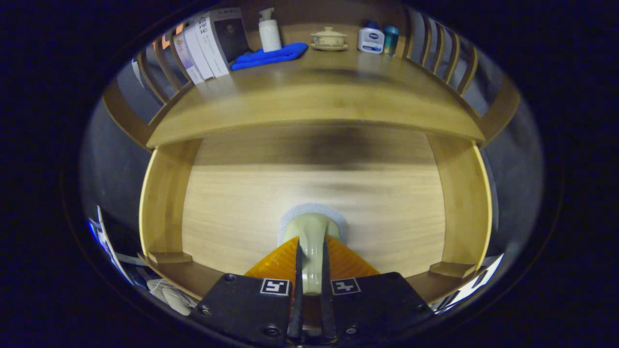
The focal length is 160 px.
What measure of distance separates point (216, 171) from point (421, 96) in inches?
14.90

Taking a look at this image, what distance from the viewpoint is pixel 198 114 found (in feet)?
0.505

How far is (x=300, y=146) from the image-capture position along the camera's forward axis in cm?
27.2

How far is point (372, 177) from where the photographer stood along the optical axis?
9.50 inches

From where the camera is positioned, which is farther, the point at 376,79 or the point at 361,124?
the point at 376,79

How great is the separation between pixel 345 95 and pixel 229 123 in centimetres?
12.7

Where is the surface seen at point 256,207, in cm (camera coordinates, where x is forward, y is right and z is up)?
(23.0, -9.1, -5.7)

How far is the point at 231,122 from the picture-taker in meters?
0.137

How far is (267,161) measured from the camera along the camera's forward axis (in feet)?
0.864

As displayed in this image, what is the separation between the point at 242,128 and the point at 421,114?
0.644 ft

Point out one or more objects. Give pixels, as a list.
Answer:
- white lotion bottle (370,39)
- teal container (390,38)
- pulled-open wooden drawer (164,202)
- white pump bottle (269,31)
- saucer (329,48)
- folded blue cloth (270,55)

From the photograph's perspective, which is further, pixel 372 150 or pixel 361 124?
pixel 372 150

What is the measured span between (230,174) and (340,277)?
10.20 inches

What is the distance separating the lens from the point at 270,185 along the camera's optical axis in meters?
0.245

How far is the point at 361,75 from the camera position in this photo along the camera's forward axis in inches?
6.65

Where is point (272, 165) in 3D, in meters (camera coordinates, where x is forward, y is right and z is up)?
(0.259, -0.070, 0.022)

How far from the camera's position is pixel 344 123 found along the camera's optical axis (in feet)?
0.429

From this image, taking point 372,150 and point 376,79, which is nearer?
point 376,79
